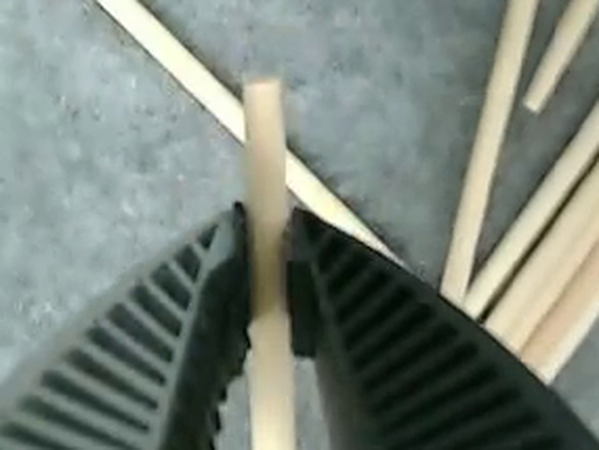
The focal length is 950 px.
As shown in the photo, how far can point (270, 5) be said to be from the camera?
0.654ft

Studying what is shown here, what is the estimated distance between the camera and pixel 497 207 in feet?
0.714

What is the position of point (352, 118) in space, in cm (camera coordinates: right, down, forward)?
(1.2, -2.3, 20.8)

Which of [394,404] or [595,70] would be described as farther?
[595,70]

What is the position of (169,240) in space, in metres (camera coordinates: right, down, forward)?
(-0.029, 0.003, 0.214)

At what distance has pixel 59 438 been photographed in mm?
93

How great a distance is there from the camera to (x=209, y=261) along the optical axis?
0.118m

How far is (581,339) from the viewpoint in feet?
0.748

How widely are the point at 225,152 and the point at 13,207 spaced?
4.7cm

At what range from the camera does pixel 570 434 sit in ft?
0.295

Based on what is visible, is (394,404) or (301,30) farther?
(301,30)

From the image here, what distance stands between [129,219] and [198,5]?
0.049 metres

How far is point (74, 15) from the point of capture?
7.80 inches

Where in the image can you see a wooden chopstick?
[263, 150]

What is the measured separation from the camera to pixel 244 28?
200 mm

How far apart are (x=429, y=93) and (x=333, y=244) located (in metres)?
0.095

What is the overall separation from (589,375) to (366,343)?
5.64 inches
